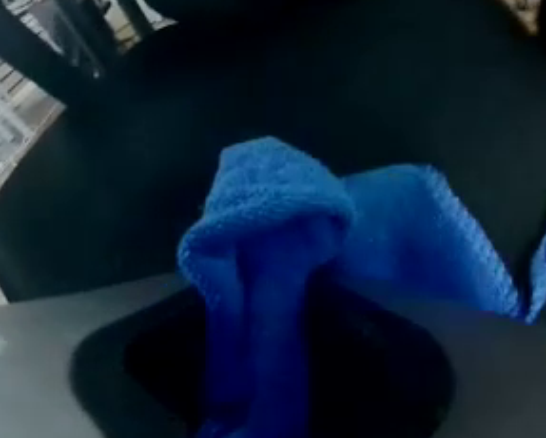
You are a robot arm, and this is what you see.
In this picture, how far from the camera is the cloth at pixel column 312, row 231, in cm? 9.1
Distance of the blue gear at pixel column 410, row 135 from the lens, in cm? No blue gear visible
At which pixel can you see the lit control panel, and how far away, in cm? Not found
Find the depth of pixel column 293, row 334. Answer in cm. 9.5
